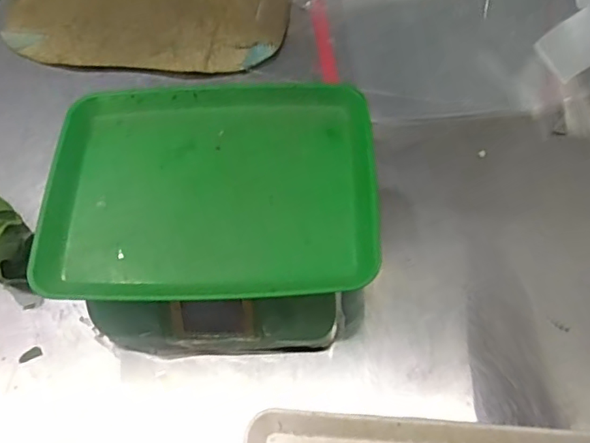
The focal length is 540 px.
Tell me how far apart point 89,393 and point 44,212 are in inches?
6.96

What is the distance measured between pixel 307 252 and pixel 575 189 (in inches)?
11.53

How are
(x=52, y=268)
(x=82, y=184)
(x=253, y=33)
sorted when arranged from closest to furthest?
1. (x=52, y=268)
2. (x=82, y=184)
3. (x=253, y=33)

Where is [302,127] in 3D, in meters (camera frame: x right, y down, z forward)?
(0.007, -0.089, 0.517)

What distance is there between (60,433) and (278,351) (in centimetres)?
21.3

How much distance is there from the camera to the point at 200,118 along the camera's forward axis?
536mm

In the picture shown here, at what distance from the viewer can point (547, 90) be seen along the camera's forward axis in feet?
2.173

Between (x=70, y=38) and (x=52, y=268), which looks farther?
(x=70, y=38)

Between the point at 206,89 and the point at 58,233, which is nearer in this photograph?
the point at 58,233

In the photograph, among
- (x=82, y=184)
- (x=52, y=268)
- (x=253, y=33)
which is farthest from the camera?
(x=253, y=33)

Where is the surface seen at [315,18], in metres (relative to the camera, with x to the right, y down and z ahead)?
(0.027, -0.267, 0.715)

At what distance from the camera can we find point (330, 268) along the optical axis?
0.456m

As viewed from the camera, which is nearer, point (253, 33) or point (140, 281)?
point (140, 281)

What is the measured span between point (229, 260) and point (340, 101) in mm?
181

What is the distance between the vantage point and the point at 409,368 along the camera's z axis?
1.666ft

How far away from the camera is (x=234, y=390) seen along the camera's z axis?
50.9 centimetres

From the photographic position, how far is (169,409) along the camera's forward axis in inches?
19.83

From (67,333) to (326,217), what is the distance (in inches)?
11.27

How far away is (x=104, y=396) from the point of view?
0.513 m

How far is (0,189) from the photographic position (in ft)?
2.082

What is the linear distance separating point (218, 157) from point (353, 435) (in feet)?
0.918

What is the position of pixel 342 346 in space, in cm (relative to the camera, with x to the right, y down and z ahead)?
(4.6, 12.2, 52.1)

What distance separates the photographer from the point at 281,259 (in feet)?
1.557
